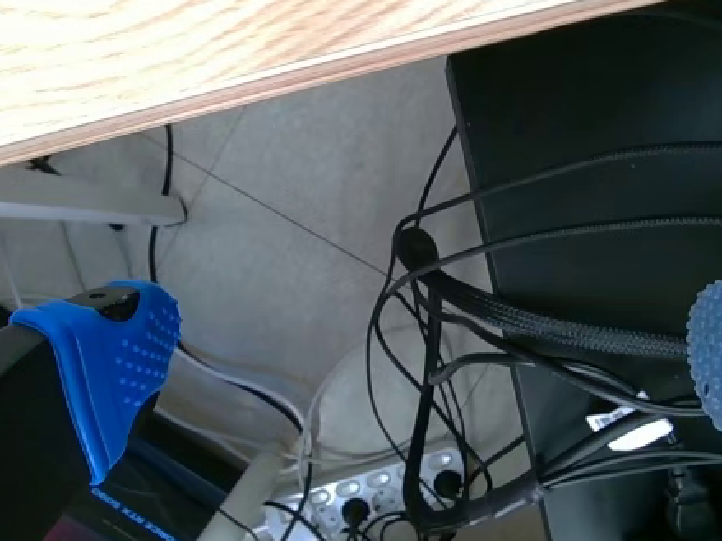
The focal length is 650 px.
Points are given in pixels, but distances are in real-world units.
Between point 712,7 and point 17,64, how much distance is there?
0.345 metres

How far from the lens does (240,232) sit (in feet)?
3.000

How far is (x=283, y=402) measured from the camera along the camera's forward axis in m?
0.915

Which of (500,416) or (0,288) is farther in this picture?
(0,288)

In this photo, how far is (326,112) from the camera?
89.2 centimetres

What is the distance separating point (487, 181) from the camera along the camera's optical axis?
0.366m

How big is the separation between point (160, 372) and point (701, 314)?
0.091 metres

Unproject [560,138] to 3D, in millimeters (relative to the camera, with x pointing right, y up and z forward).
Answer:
(112, 74, 360)

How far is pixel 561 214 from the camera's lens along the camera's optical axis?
14.24 inches

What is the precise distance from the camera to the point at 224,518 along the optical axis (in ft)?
2.117

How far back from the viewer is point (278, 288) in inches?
36.04

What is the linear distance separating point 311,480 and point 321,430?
0.229 feet

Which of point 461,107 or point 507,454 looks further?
point 507,454

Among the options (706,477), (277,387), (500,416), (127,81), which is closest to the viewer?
(127,81)

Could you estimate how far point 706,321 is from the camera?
4.07 inches

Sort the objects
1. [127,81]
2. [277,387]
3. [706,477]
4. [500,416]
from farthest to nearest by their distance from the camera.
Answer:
[277,387]
[500,416]
[706,477]
[127,81]

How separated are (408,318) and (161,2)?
743 mm

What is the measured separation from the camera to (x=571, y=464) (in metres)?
0.353

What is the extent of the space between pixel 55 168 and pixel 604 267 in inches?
32.25

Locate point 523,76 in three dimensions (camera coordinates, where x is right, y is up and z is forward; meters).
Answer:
(0.091, 0.108, 0.359)

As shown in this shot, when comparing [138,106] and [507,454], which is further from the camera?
[507,454]

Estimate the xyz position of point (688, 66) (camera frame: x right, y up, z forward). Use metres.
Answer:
(0.179, 0.112, 0.348)

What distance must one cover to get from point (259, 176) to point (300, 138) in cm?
7.8
